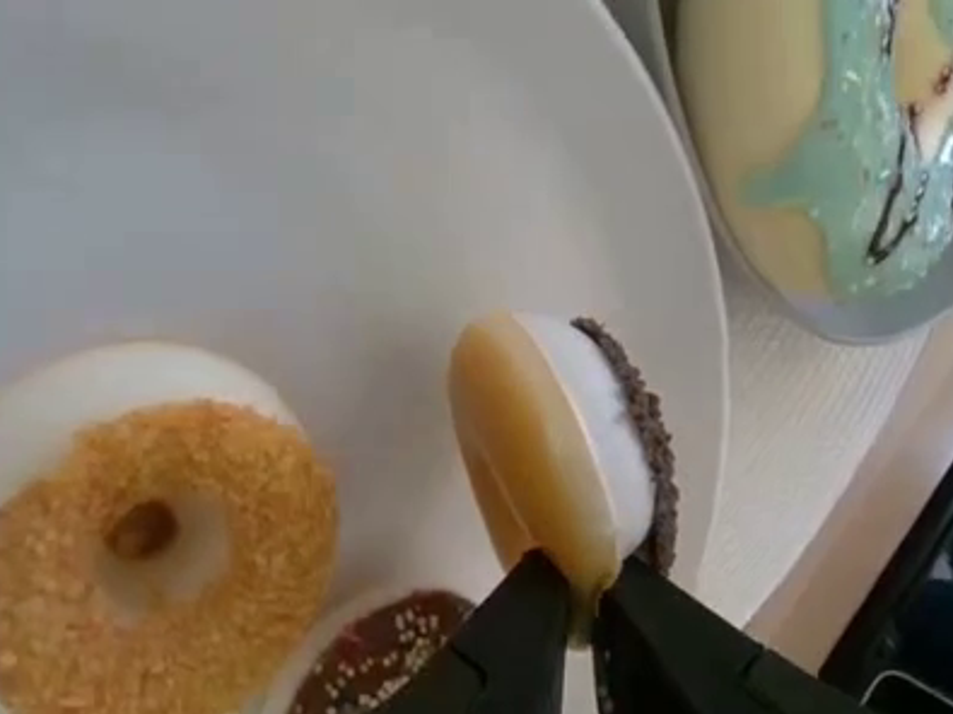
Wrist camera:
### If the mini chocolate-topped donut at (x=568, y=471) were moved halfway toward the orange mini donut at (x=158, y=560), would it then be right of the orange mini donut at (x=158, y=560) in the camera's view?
yes

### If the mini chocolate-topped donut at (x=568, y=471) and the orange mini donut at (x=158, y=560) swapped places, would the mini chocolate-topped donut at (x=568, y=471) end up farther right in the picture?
no

